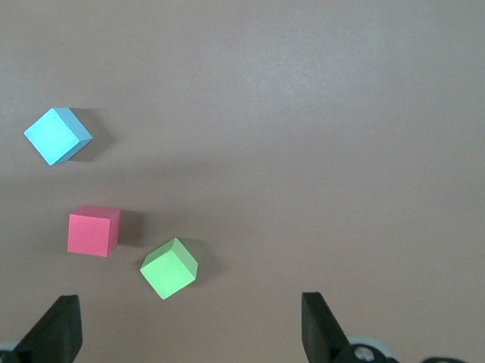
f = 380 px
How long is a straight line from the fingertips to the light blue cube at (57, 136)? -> Around 436 mm.
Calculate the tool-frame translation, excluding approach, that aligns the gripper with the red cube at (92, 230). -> 169 mm left / 87 mm down.
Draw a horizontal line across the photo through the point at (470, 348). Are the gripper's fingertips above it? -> Yes.
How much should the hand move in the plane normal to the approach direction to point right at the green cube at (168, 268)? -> 57 mm left / 142 mm down.
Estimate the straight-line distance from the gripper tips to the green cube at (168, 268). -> Around 406 mm.
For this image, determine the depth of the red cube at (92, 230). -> Around 555 mm.
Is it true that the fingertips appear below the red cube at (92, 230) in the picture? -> Yes.
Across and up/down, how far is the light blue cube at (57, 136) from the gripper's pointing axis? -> 211 mm left / 53 mm up.
